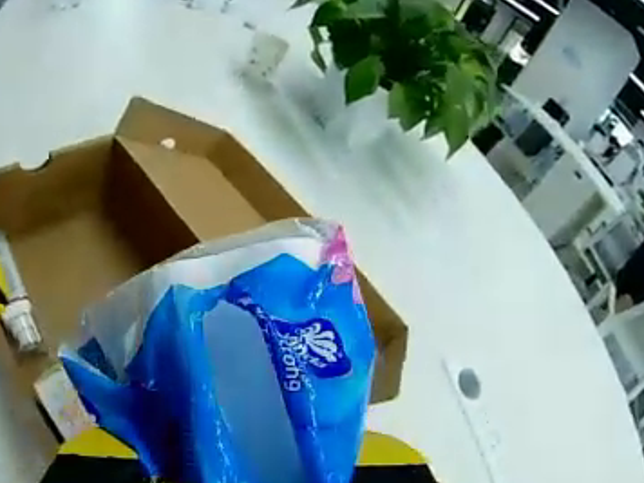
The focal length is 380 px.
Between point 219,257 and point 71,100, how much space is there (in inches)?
19.45

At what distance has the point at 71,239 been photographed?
298mm

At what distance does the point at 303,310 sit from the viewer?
87 millimetres

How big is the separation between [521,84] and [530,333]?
522.6 cm

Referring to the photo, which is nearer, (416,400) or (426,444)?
(426,444)

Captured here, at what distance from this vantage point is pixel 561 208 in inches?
101.39

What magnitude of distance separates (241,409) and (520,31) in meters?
6.297

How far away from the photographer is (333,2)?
495mm

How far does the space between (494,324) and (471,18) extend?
19.920ft

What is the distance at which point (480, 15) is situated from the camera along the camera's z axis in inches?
191.29

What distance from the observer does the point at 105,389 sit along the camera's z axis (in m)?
0.081

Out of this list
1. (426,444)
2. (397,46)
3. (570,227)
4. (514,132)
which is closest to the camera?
(426,444)

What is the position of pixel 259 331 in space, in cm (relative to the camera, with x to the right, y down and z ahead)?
(-1.3, 1.9, 8.0)

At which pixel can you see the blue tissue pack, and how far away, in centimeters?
[234,436], 6.7 centimeters

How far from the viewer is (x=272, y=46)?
0.626 m

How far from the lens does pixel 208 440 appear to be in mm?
65

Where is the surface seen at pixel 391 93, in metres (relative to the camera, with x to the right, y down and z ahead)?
(0.101, -0.199, 0.491)

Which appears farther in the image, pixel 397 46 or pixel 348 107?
pixel 348 107
